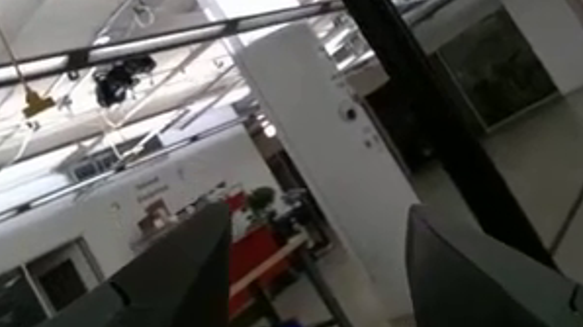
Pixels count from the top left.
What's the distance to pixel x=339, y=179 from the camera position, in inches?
roughly 176.1in
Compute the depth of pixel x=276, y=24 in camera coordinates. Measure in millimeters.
roughly 4550mm
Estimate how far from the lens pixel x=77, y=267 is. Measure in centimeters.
roughly 495.3cm
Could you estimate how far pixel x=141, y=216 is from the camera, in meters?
roughly 5.164m
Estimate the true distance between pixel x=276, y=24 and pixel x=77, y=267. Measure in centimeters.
roughly 243.6cm
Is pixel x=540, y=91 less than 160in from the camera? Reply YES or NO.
NO
